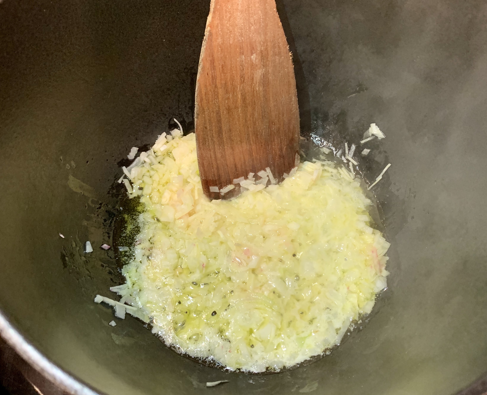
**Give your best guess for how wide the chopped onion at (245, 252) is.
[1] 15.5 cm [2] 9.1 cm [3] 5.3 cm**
1

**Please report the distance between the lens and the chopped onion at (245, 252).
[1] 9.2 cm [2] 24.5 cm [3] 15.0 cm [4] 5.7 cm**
2

